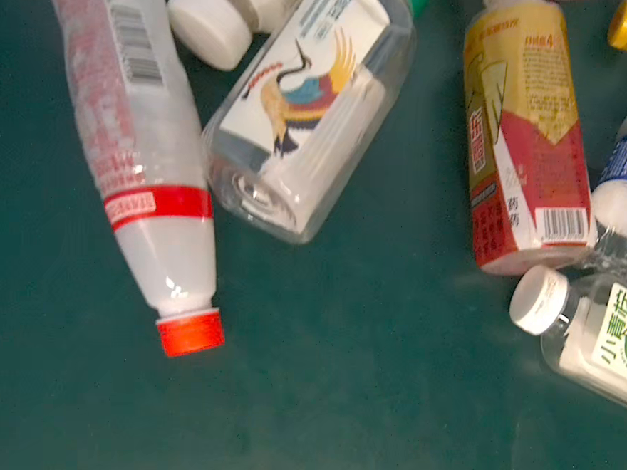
Input: distance from camera to the red cap seen at <192, 334> (millimetres)?
Output: 259
Input: If I'm looking through this camera, how far away is the surface at <67, 296> (millimetres)?
Output: 288
Input: how far away is the surface at <100, 10> from the red cap seen at <192, 334>
Report lengths in millimetres.
Output: 143
Input: What's the distance to the surface at <44, 384> from the camera position (millimetres)?
Output: 277
Input: What distance separates the surface at <115, 0> from the camera (millimetres)?
Output: 265
Input: I'd like the distance from the camera to the surface at <585, 330>. Report lengths in millimetres.
Output: 261
Input: Find the depth of the surface at <563, 199>. Report lengths in millimetres.
Output: 250
